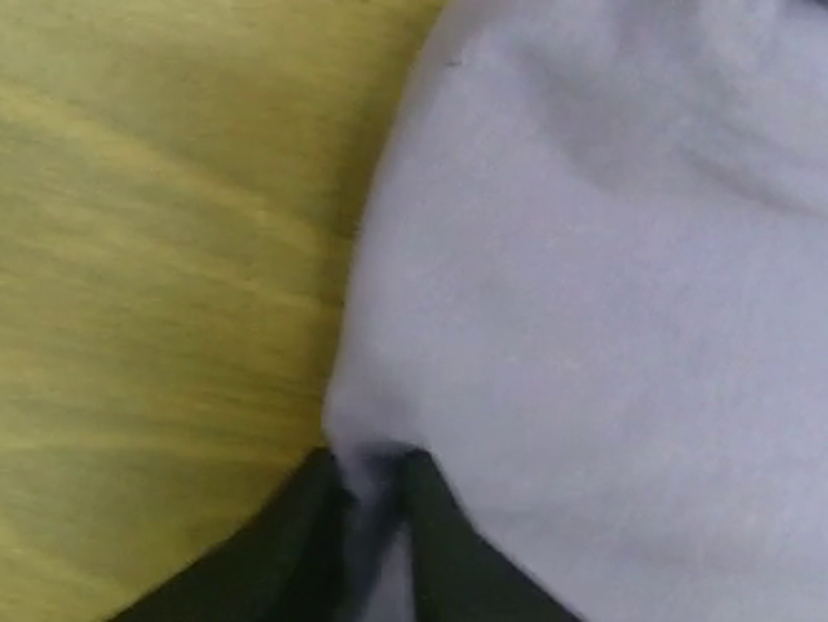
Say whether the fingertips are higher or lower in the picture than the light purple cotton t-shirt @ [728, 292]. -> lower
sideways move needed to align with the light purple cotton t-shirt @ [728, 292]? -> right: 2.2 inches
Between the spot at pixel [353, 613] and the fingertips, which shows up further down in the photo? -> the spot at pixel [353, 613]
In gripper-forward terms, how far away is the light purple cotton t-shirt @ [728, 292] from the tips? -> about 0.9 inches
